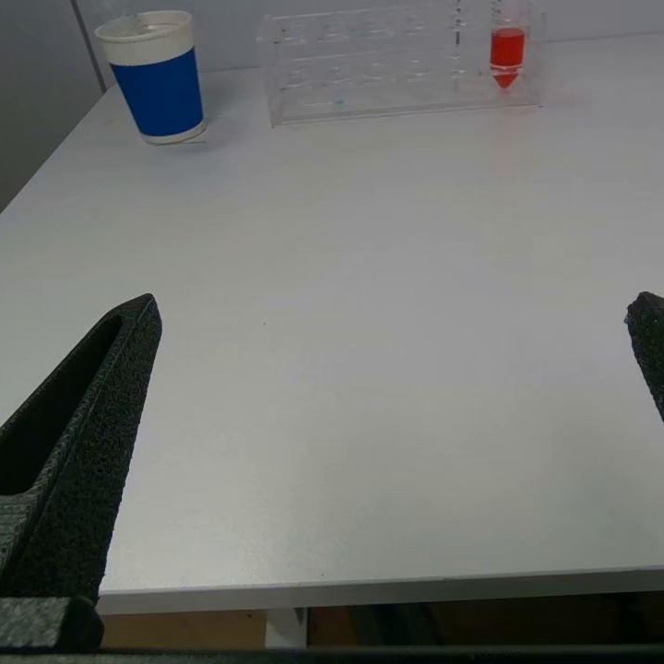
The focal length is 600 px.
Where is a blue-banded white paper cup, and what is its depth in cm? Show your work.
Position in the image: (145, 38)
Edge pixels: (118, 82), (197, 72)
Apparent size = √((197 − 118)² + (82 − 72)²) = 80 px
Actual size ≈ 6.6 cm
Depth = focal length × actual size / apparent size = 600 × 6.6 / 80 = 49.5 cm
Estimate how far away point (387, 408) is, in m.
0.278
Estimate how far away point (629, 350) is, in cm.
29.2
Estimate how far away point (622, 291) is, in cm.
32.6
